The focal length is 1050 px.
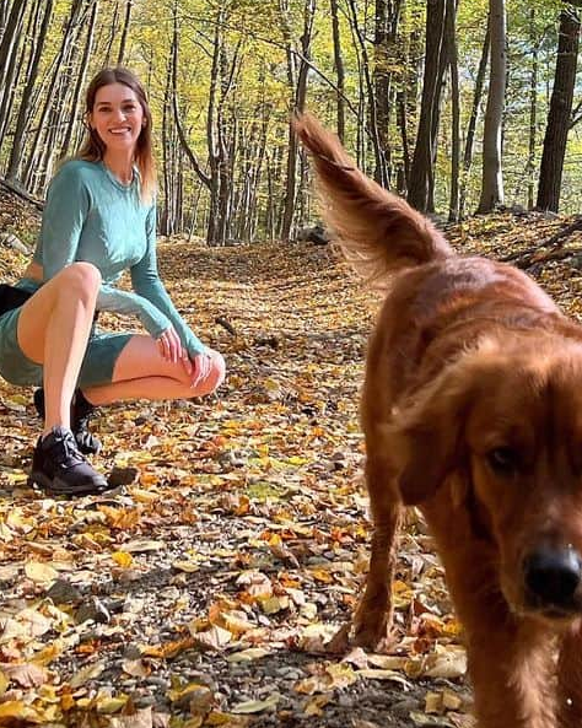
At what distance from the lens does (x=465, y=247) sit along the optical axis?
1504cm

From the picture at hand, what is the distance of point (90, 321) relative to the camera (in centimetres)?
539

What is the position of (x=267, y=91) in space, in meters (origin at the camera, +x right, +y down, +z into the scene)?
(-0.90, -10.23, 38.76)

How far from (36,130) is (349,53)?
1123 cm

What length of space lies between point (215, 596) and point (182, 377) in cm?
196

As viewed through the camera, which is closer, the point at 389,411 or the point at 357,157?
the point at 389,411

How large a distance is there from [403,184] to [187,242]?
10.2 m

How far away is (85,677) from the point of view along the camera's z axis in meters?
3.40

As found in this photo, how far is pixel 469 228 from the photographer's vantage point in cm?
1613

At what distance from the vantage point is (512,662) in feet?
7.57

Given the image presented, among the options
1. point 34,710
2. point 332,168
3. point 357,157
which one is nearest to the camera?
point 34,710

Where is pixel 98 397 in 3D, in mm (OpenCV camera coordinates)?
(-1096, 182, 6002)

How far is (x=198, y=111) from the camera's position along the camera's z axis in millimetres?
47022

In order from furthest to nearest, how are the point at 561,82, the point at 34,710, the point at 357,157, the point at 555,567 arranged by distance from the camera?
the point at 357,157
the point at 561,82
the point at 34,710
the point at 555,567

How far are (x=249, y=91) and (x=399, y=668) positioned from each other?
1574 inches

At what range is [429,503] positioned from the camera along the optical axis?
8.92 ft

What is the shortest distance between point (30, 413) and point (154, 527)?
9.79ft

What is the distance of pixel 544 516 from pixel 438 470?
1.17 feet

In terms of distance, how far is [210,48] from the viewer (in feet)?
129

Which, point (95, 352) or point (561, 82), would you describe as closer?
point (95, 352)

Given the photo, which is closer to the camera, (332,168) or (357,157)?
(332,168)

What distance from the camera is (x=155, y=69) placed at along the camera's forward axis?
4483cm

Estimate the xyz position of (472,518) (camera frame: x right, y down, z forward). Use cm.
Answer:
(43, 37, 254)
